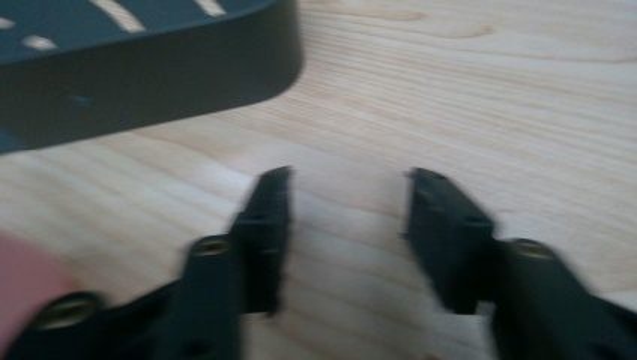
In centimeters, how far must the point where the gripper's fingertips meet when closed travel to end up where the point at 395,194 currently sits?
2.0

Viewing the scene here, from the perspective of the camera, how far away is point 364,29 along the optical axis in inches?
6.36

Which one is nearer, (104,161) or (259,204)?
(259,204)

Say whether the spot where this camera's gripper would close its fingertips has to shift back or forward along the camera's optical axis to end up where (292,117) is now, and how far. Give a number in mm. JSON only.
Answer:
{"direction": "forward", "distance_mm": 23}

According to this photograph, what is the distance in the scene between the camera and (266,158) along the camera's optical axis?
12.6 centimetres

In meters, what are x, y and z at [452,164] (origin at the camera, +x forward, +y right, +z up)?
(0.122, 0.051, 0.006)

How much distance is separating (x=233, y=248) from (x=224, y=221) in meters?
0.049

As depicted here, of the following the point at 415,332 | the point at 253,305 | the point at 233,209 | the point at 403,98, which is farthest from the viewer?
the point at 403,98

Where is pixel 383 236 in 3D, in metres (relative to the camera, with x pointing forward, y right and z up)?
(0.110, 0.022, -0.019)

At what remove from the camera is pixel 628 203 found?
11.2 cm

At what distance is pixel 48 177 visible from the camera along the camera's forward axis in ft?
0.410

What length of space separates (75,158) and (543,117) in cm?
18.8

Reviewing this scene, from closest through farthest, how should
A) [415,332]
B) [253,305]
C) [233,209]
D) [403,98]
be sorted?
[253,305] → [415,332] → [233,209] → [403,98]

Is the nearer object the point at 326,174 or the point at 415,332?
the point at 415,332

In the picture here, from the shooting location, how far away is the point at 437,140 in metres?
0.128

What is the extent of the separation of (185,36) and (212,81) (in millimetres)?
21

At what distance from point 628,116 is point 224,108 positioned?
0.537 ft

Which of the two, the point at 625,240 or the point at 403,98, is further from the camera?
the point at 403,98

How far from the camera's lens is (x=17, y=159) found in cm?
13.0

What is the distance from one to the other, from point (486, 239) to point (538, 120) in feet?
0.293

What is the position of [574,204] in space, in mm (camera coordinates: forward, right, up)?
(113, 89, -9)

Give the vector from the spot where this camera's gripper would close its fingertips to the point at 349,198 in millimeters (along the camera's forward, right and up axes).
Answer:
(4, 2, 0)

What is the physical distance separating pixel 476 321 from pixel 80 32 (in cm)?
21.7

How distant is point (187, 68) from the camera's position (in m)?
0.115

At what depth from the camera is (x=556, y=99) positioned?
5.33 inches

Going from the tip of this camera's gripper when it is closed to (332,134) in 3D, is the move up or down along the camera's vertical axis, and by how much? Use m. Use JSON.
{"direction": "up", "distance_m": 0.025}

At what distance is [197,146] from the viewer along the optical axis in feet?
0.426
